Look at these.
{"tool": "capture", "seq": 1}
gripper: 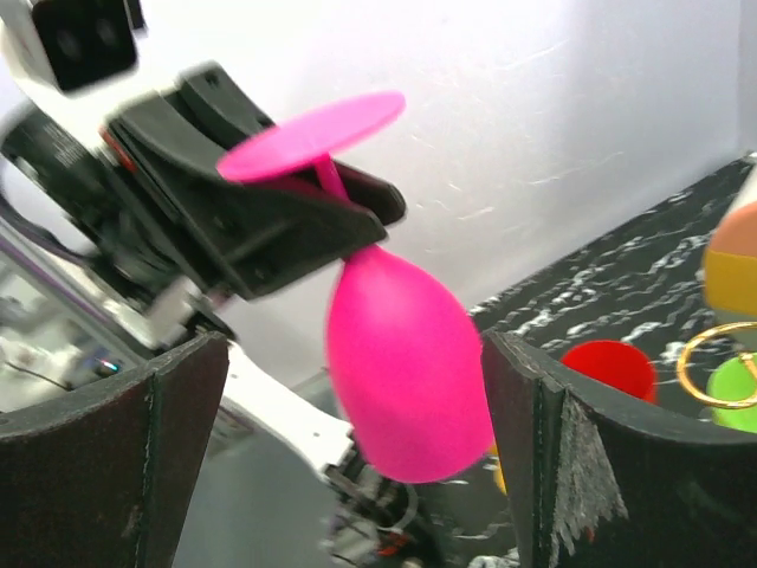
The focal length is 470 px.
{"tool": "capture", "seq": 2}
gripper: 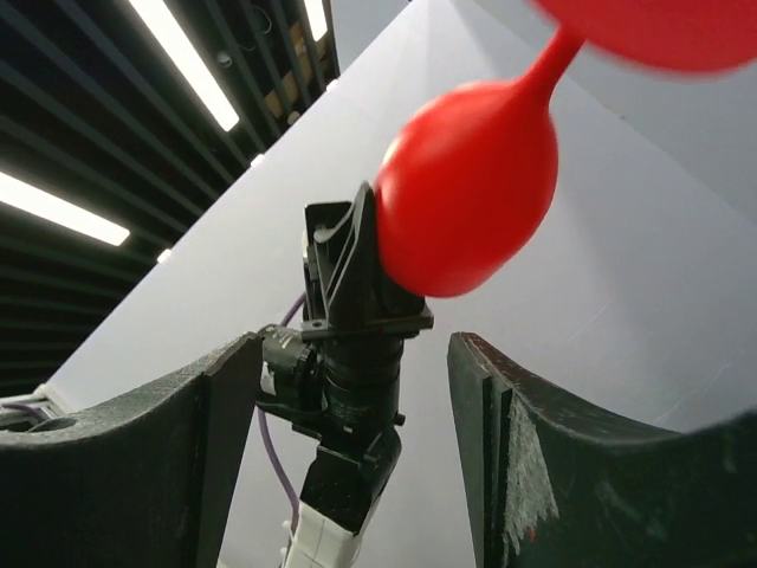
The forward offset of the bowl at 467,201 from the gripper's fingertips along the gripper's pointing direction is 0.057m.
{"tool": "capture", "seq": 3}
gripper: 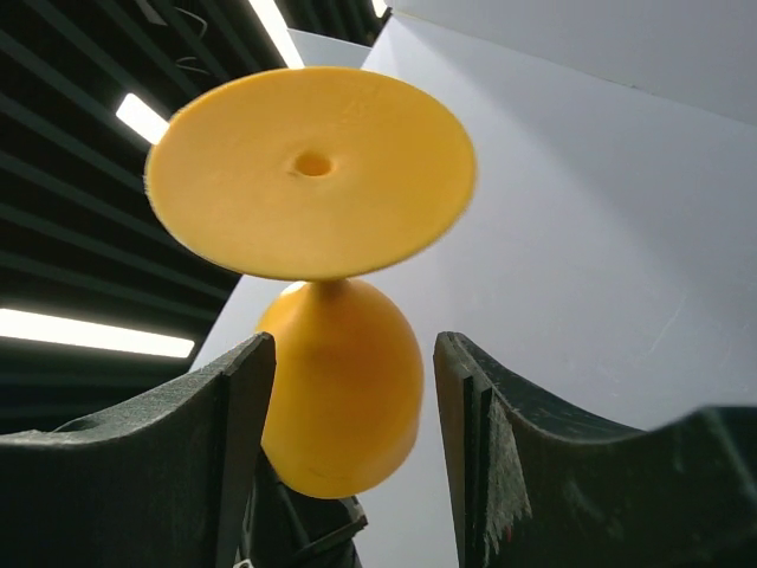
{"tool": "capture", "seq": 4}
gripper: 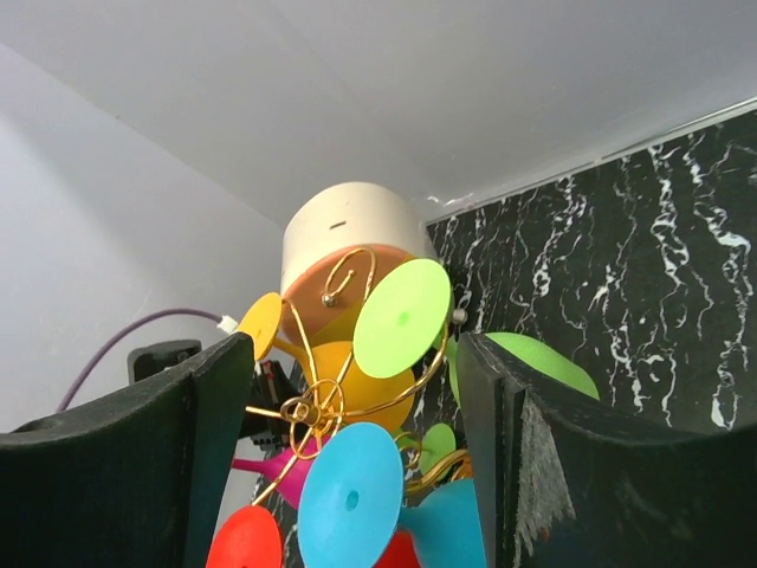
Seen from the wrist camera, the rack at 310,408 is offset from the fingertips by 0.038m left.
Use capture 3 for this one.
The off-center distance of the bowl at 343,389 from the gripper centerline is 0.004m left.
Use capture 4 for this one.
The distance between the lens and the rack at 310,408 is 0.315m.
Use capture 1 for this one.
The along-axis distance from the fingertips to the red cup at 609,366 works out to 0.146m.
